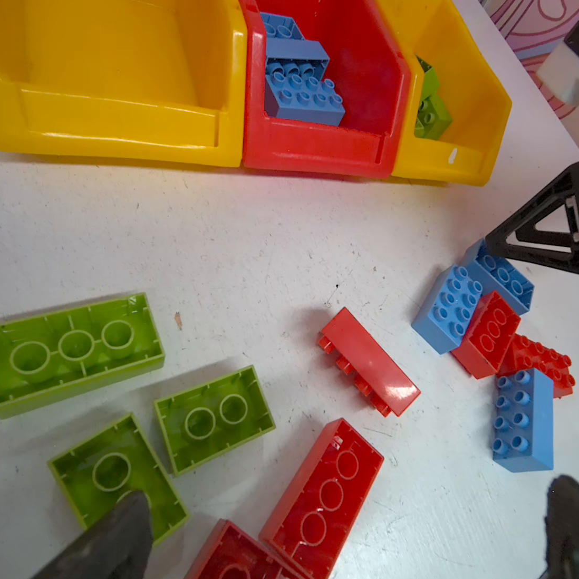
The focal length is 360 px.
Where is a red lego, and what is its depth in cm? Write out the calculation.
Pixel: (384, 383)
Edges: (329, 322), (405, 409)
Apparent span = sqrt((405 - 329)**2 + (409 - 322)**2) = 116 px
True span ~ 6.3 cm
Depth = focal length * true span / apparent span = 360 * 6.3 / 116 = 19.6 cm
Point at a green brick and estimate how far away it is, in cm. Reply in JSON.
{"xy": [50, 357], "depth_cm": 14.7}
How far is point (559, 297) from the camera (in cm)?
37.1
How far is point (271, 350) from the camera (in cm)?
21.2
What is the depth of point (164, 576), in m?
0.151
